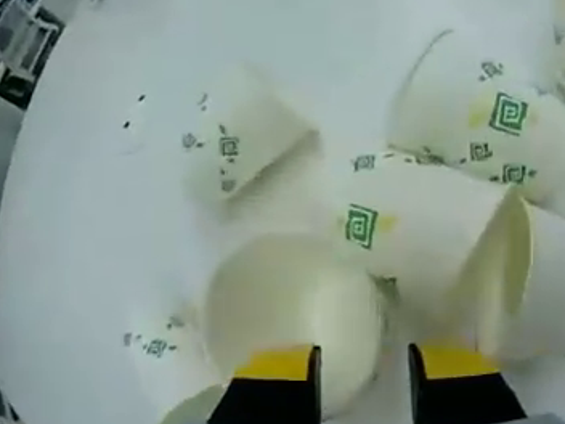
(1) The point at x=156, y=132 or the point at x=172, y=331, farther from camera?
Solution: That would be the point at x=156, y=132.
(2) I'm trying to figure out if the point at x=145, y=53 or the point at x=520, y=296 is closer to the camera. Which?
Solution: The point at x=520, y=296, by the look of it.
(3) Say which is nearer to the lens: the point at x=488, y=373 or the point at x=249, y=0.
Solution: The nearer one is the point at x=488, y=373.
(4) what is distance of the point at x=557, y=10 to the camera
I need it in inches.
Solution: Somewhere near 3.7 inches.
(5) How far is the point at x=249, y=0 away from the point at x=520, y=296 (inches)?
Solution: Roughly 14.1 inches.
